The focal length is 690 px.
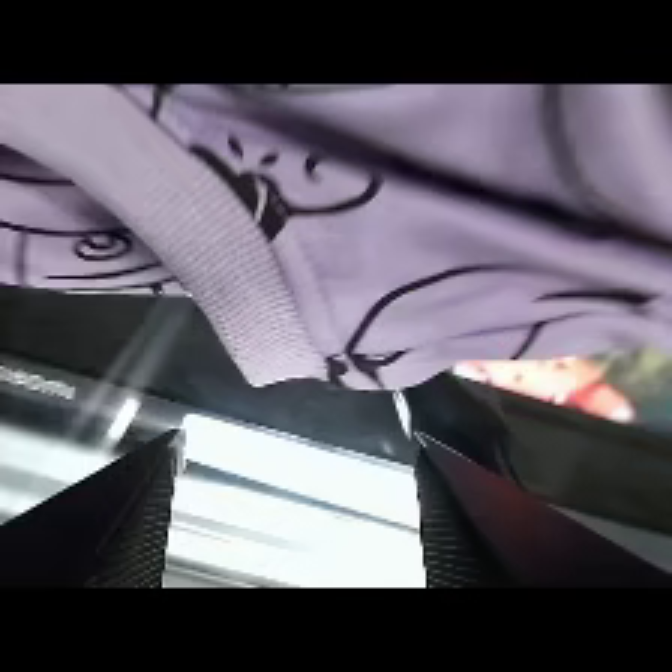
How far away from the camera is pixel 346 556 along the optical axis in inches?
8.83
